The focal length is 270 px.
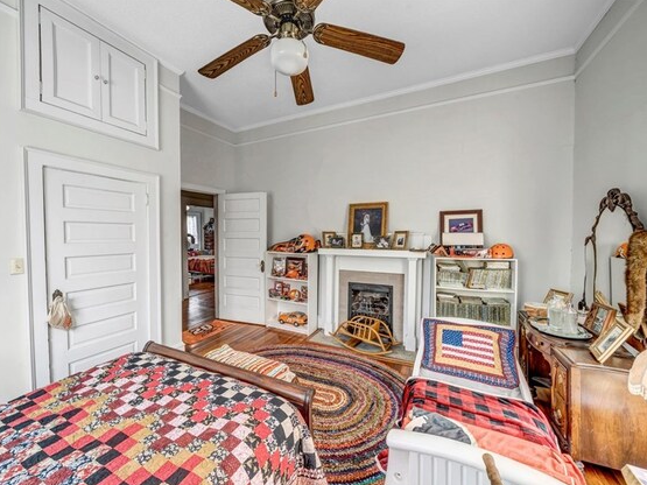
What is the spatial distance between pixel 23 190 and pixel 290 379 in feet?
7.40

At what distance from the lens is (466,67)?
2.90 metres

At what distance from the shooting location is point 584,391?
4.95 feet

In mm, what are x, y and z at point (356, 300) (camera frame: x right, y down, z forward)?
(415, 755, 3553)

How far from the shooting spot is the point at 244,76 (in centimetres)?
296

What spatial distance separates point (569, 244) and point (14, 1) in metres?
4.81

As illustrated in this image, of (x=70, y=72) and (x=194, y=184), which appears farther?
(x=194, y=184)

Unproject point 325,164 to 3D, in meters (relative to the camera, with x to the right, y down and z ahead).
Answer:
(0.02, -1.10, 3.81)

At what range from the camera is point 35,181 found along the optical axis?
1794 mm

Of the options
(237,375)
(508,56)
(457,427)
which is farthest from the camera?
(508,56)

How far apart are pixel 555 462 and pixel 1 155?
10.7ft

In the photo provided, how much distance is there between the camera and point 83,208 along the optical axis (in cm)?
207

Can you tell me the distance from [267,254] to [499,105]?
3.30m

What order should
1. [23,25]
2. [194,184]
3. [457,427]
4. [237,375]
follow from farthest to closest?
[194,184]
[23,25]
[237,375]
[457,427]

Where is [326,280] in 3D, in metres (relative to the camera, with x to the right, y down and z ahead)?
(0.03, 0.50, 3.56)

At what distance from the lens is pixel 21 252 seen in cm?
175

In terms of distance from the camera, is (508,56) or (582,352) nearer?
(582,352)

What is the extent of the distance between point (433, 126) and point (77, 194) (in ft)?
11.7

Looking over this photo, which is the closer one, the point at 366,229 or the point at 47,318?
the point at 47,318

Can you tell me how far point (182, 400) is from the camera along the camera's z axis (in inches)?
47.2

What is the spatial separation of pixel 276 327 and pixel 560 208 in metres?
3.56

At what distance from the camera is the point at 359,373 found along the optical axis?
2.57 meters

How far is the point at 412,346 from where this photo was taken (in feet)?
10.3
